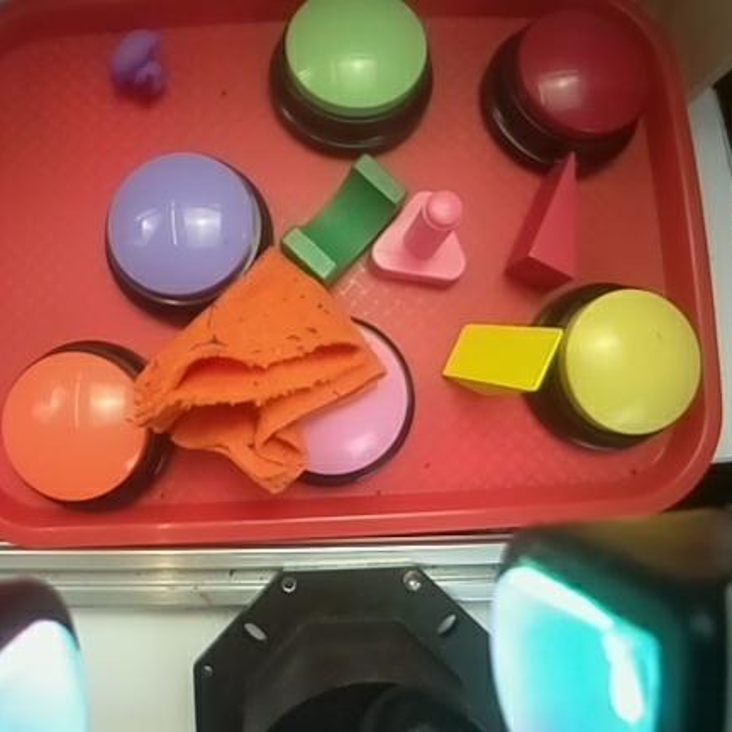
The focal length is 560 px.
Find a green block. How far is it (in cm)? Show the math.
Location: (346, 221)
Endpoints: (302, 267), (391, 176)
Apparent size = √((391 − 302)² + (267 − 176)²) = 127 px
Physical size ≈ 6.3 cm
Depth = focal length × physical size / apparent size = 560 × 6.3 / 127 = 27.8 cm
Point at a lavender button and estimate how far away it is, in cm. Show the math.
Location: (185, 224)
Endpoints: (135, 294), (226, 165)
Apparent size = √((226 − 135)² + (294 − 165)²) = 158 px
Physical size ≈ 7.7 cm
Depth = focal length × physical size / apparent size = 560 × 7.7 / 158 = 27.3 cm
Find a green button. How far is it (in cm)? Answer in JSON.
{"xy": [358, 60], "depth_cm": 26.9}
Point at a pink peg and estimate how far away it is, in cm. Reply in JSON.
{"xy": [426, 234], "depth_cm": 26.2}
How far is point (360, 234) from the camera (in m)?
0.283
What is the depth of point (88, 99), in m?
0.303
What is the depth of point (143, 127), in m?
0.302
